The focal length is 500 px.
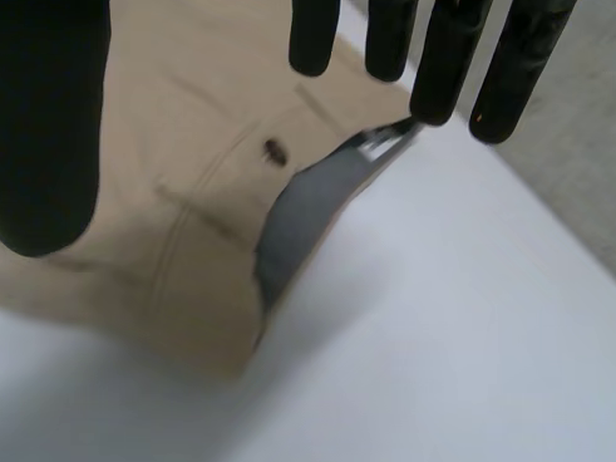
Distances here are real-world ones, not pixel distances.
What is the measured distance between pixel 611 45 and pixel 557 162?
140 mm

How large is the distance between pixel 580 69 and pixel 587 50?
2.1cm

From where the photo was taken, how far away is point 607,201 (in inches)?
22.61

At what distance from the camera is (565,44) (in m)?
0.554

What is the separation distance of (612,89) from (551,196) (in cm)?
13.8

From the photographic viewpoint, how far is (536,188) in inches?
24.16

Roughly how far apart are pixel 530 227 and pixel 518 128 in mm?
144

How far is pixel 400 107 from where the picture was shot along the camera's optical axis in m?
0.532

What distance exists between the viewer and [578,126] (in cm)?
57.0

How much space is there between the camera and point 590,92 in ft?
1.817

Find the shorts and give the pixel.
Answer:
(161,137)

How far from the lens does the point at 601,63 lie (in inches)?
21.26

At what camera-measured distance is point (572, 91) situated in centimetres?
56.3

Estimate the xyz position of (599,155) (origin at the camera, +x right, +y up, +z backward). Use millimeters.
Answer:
(337, 88, -566)

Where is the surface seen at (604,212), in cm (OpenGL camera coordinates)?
(35.0, 2.2, -58.0)
